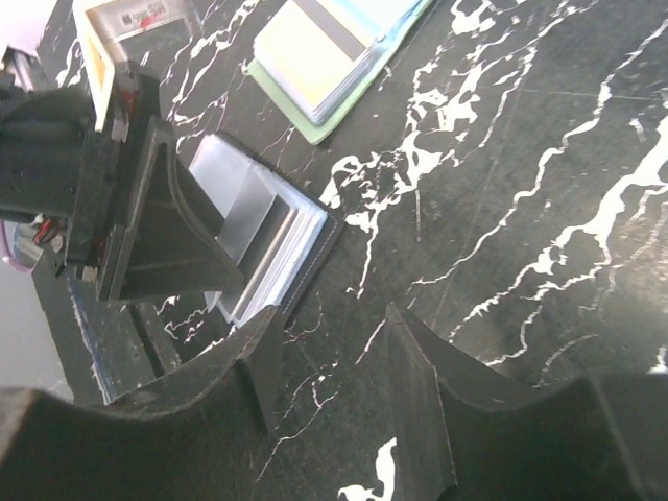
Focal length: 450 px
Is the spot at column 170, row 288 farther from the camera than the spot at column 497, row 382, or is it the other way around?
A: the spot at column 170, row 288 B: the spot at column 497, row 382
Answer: A
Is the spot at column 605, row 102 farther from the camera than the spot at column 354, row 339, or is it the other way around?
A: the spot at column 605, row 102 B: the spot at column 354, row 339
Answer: B
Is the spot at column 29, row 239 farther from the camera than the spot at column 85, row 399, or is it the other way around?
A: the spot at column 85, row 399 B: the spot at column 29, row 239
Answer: B
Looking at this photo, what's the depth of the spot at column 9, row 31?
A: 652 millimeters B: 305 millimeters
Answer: A
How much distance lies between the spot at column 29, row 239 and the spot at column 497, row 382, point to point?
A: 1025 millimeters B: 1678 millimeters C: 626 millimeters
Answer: C
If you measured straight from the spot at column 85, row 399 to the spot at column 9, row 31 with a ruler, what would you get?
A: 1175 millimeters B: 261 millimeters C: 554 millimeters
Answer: C
